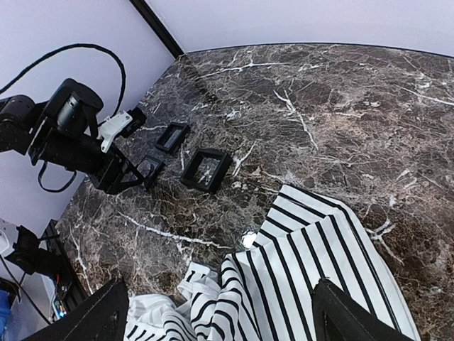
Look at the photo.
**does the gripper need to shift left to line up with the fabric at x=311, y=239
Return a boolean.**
False

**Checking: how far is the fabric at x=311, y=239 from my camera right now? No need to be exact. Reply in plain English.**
The fabric at x=311, y=239 sits about 26cm away.

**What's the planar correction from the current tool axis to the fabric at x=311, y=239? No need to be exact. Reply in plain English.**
Go 10cm to the right and 10cm down.

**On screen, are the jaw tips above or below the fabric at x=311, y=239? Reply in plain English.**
The jaw tips appear below the fabric at x=311, y=239 in the image.

